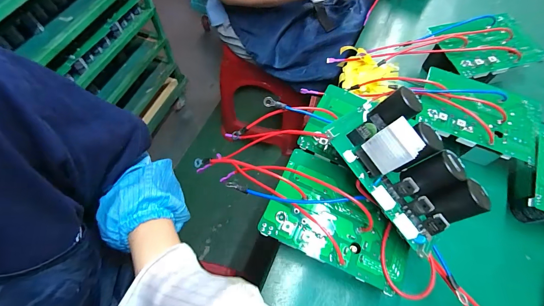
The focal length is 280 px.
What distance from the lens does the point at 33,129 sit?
0.183m

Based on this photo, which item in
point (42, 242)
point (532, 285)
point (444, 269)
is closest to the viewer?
point (42, 242)

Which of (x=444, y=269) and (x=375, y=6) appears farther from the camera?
(x=375, y=6)

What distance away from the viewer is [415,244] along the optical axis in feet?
0.867

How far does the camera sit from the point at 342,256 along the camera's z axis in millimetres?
297

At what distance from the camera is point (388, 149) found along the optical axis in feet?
0.835

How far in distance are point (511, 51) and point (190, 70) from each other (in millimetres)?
1872

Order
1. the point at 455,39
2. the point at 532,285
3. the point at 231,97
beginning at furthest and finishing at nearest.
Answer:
the point at 231,97
the point at 455,39
the point at 532,285

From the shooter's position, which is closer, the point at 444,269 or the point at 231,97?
the point at 444,269

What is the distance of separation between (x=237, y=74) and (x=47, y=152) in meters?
0.804

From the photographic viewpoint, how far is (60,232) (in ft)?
0.705

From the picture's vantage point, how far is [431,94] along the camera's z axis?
1.272 feet

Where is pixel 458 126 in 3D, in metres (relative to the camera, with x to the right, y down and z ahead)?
(0.251, -0.036, 0.373)

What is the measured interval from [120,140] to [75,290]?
0.141 m

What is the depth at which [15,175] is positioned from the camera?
0.179m

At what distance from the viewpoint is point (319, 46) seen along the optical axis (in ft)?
2.199

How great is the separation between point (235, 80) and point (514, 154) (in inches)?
31.58

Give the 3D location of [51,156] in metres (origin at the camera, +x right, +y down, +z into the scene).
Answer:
(-0.154, 0.002, 0.198)

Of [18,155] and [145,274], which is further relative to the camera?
[145,274]

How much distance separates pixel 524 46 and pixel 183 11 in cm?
199.5

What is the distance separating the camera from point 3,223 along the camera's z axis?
175mm

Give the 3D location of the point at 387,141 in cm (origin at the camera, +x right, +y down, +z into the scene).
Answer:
(10.5, -1.0, 25.3)

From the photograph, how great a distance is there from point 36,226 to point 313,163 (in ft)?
0.865
